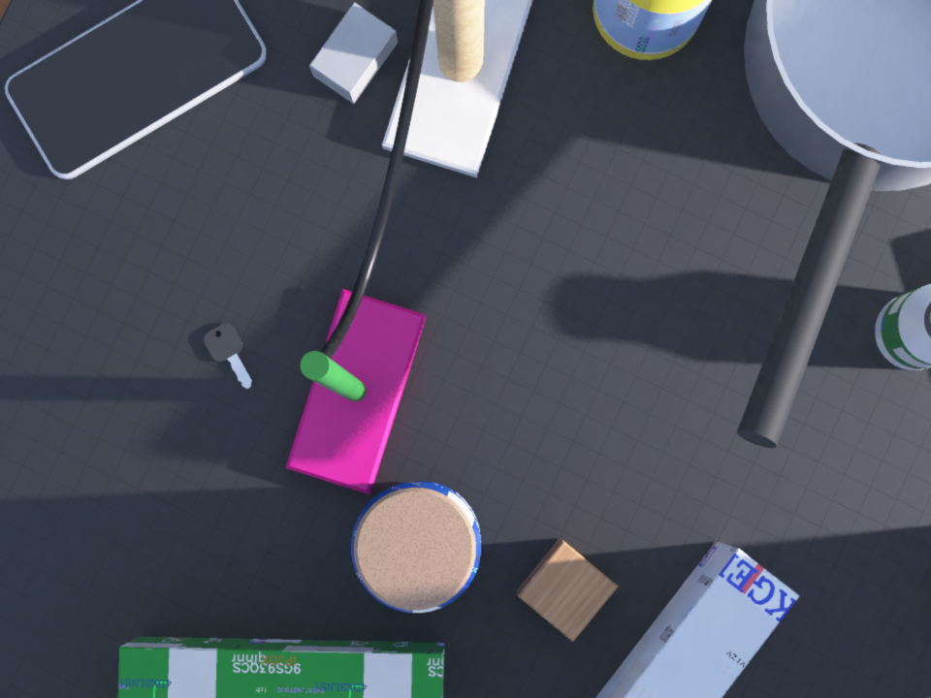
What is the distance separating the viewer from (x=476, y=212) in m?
1.02

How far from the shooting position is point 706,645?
0.92m

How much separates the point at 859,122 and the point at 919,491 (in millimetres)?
220

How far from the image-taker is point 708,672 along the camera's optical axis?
917 mm

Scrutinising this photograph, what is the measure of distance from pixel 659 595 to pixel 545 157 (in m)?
0.27

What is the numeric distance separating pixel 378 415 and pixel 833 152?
29.7 centimetres

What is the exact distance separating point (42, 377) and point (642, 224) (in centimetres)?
36.5

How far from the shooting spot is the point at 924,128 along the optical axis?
3.351ft

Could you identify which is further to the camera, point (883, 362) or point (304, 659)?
point (883, 362)

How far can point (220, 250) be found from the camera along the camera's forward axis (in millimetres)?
1023

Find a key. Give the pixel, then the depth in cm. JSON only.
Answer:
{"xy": [228, 350], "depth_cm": 101.5}

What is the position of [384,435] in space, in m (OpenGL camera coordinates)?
(-0.047, -0.050, -1.000)

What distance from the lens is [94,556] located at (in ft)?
3.32

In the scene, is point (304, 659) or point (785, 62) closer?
point (304, 659)

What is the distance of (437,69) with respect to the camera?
1.01m

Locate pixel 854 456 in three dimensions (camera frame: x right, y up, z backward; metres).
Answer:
(0.228, -0.063, -1.012)

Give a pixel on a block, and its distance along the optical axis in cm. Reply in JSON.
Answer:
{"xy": [354, 52], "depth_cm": 100.1}

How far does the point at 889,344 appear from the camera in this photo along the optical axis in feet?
3.25
